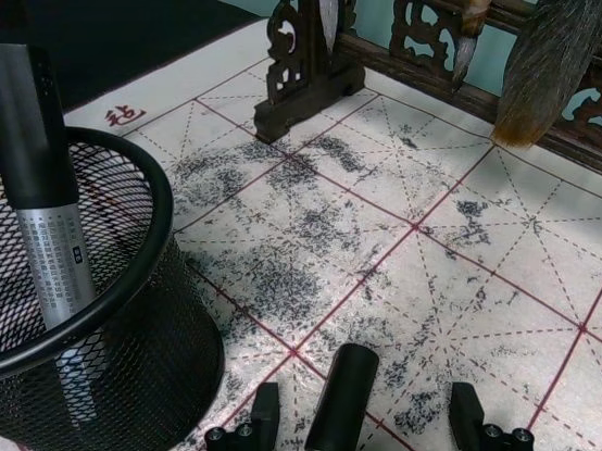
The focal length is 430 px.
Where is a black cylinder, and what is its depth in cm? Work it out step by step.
Location: (334, 434)
Endpoints: (323, 393), (365, 408)
Span in the image = √((365 − 323)² + (408 − 393)²) = 45 px
Physical span ≈ 1.8 cm
Depth = focal length × physical span / span in the image = 430 × 1.8 / 45 = 17.2 cm
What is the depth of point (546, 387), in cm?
18.9
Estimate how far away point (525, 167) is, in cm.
27.9
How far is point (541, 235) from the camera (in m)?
0.244
